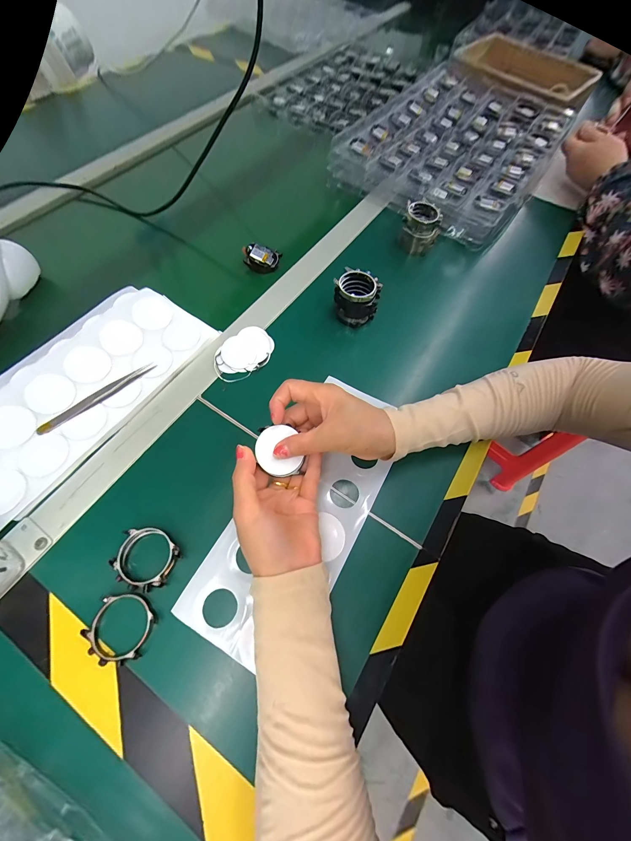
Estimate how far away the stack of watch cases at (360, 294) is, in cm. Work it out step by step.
Opposite edges: (357, 269), (357, 327)
Real size ~ 7.3 cm
Size in pixels = 327 - 269 = 58 px
Focal length ~ 300 px
Distance = focal length * real size / size in pixels = 300 * 7.3 / 58 = 37.8 cm
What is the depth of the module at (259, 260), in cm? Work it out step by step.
Opposite edges: (243, 254), (281, 254)
Real size ~ 5.6 cm
Size in pixels = 281 - 243 = 38 px
Distance = focal length * real size / size in pixels = 300 * 5.6 / 38 = 44.2 cm
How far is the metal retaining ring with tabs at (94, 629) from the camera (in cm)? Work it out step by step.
Opposite edges: (80, 632), (152, 631)
Real size ~ 5.8 cm
Size in pixels = sqrt((152 - 80)**2 + (632 - 631)**2) = 72 px
Distance = focal length * real size / size in pixels = 300 * 5.8 / 72 = 24.2 cm
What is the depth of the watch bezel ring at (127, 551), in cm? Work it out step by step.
Opposite edges: (161, 529), (130, 586)
Real size ~ 5.6 cm
Size in pixels = sqrt((161 - 130)**2 + (586 - 529)**2) = 65 px
Distance = focal length * real size / size in pixels = 300 * 5.6 / 65 = 25.8 cm
